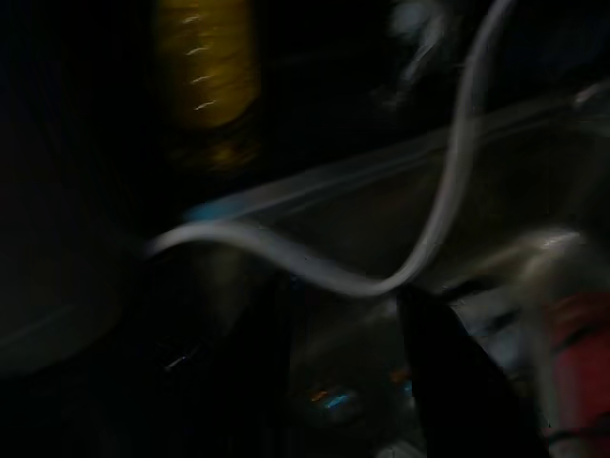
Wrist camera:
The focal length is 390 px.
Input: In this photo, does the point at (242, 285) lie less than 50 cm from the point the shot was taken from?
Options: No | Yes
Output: Yes
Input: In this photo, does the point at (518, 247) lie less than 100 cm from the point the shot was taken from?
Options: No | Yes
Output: Yes
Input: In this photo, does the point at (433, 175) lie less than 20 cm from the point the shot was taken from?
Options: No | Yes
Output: No
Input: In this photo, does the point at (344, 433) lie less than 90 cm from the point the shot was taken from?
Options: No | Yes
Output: Yes
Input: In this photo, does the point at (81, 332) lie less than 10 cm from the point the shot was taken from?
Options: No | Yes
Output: No
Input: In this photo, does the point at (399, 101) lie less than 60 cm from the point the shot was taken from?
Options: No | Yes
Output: Yes
